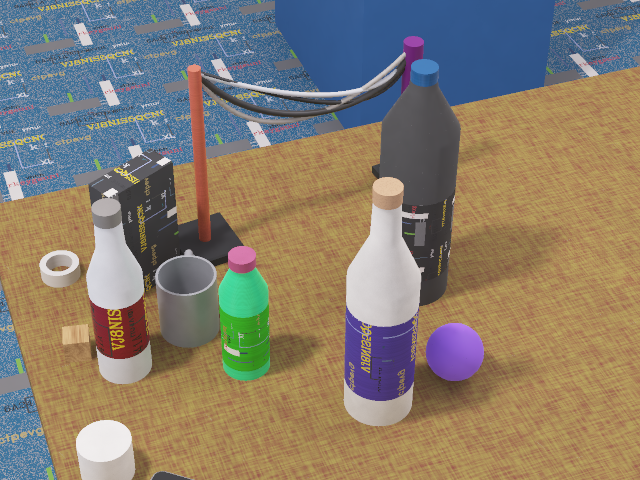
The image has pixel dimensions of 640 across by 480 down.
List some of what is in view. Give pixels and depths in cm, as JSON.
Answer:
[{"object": "bottle", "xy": [117, 300], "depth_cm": 142.9}, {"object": "cylinder", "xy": [105, 451], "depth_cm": 137.3}]

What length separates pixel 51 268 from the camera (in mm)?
1657

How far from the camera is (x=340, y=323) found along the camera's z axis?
158.8 centimetres

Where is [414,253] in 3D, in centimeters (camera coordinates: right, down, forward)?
(10.9, 1.6, 155.6)

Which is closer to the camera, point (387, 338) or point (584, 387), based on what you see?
point (387, 338)

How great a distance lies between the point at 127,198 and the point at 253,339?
21.8cm

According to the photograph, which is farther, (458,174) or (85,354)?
(458,174)

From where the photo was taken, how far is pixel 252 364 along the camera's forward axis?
4.923 ft

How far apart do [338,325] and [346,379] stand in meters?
0.14

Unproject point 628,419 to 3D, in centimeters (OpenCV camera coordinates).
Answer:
(33.8, 19.7, 147.4)

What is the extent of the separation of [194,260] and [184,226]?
15.1 centimetres

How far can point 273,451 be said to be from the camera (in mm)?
1436

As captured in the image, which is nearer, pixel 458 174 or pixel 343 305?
pixel 343 305

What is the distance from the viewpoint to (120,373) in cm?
149.9

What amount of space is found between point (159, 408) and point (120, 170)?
10.86 inches

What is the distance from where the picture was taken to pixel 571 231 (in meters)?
1.72

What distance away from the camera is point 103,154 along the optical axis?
2896 mm

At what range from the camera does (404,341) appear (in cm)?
139.2
